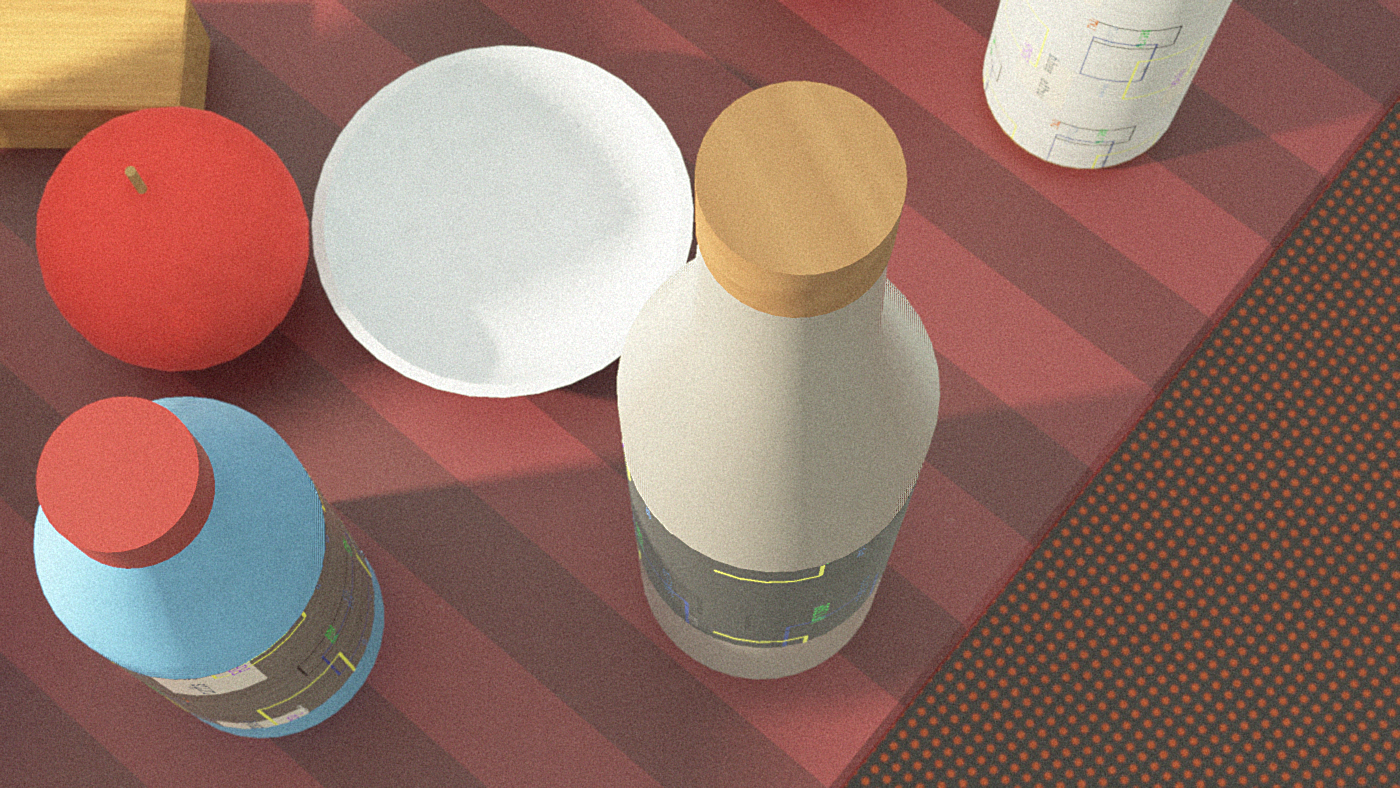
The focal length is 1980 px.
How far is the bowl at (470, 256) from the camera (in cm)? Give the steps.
True size ≈ 9.5 cm
Edges: (393, 366), (603, 70)
Apparent size = √((603 - 393)² + (366 - 70)²) = 363 px
Depth = focal length · true size / apparent size = 1980 · 9.5 / 363 = 51.8 cm
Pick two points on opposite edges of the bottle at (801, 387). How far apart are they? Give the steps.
True size ≈ 5.9 cm
Edges: (631, 326), (932, 435)
Apparent size = √((932 - 631)² + (435 - 326)²) = 320 px
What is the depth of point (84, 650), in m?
0.49
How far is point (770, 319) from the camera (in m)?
0.30
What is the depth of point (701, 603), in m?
0.42
